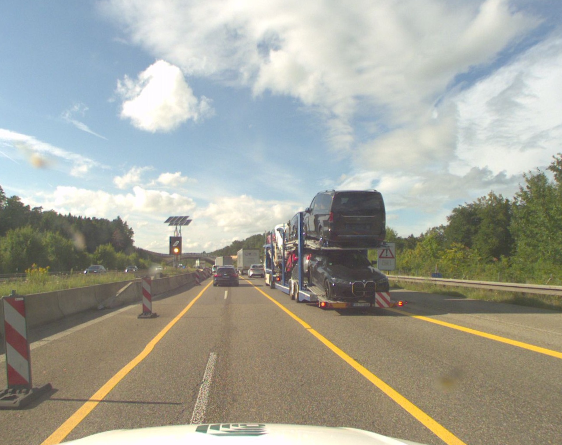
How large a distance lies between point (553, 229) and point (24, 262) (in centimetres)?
5433

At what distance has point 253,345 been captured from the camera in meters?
7.81

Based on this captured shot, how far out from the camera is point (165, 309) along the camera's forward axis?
47.3 feet

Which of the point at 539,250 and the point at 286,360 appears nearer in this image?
the point at 286,360

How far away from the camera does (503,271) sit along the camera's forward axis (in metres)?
33.5

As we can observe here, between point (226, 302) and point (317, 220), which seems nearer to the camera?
point (317, 220)

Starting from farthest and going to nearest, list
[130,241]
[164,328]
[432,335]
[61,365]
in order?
[130,241] → [164,328] → [432,335] → [61,365]

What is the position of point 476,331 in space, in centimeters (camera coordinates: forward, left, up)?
(989, -421, -240)

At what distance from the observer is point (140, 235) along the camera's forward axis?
480 inches

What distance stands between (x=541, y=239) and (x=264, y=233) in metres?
20.7

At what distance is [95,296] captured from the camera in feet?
50.2

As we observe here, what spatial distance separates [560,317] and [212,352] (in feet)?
33.3

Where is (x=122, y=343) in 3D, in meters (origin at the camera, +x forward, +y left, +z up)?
(7.95, 3.18, -2.36)

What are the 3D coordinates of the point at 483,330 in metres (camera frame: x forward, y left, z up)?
(10.06, -4.42, -2.41)

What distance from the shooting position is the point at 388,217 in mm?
13588

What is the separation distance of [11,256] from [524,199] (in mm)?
53788

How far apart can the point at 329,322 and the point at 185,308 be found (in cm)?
576

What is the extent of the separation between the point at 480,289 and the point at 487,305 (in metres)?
4.24

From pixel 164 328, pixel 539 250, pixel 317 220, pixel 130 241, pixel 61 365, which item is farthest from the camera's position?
pixel 539 250

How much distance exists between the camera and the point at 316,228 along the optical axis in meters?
16.3

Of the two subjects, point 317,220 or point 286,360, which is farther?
point 317,220

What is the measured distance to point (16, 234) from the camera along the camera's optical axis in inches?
2108

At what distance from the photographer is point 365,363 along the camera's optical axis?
655 centimetres
